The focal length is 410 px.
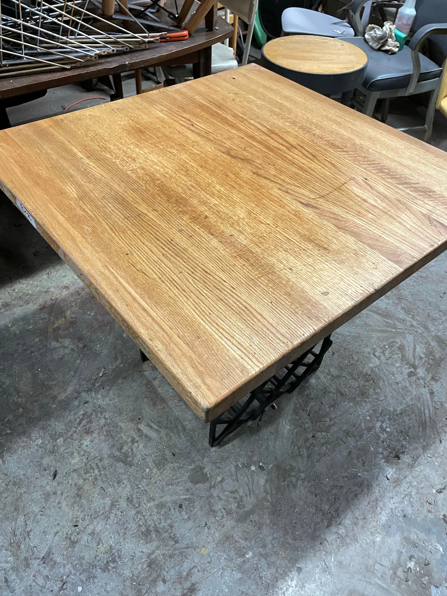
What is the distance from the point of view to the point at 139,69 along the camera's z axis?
2.26 m

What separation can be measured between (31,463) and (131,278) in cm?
91

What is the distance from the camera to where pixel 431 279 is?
194cm

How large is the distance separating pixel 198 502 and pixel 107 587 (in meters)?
0.32

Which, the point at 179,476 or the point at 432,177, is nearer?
the point at 432,177

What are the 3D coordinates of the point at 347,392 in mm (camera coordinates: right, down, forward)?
(464, 355, 1525)

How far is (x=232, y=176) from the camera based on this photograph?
996 mm

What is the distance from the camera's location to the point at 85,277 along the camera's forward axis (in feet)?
2.45

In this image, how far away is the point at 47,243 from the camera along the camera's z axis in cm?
198

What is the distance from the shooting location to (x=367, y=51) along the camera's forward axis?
263cm

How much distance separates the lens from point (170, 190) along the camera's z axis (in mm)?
941

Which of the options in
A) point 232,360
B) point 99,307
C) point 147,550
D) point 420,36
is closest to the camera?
point 232,360

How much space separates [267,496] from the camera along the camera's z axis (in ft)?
4.16

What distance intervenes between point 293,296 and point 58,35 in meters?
1.23

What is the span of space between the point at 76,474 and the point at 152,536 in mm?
310

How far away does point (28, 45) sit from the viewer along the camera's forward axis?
1.26 meters

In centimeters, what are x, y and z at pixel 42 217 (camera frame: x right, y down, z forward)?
(-37, -17, 84)

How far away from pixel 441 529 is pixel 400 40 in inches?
116

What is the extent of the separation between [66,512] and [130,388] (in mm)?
437

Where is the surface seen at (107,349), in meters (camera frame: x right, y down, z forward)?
(-0.46, 0.20, 1.60)

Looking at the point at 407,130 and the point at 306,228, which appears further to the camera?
the point at 407,130

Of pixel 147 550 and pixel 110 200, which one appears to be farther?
pixel 147 550

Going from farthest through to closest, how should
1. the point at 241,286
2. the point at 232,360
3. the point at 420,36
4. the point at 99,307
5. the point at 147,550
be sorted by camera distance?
the point at 420,36 → the point at 99,307 → the point at 147,550 → the point at 241,286 → the point at 232,360
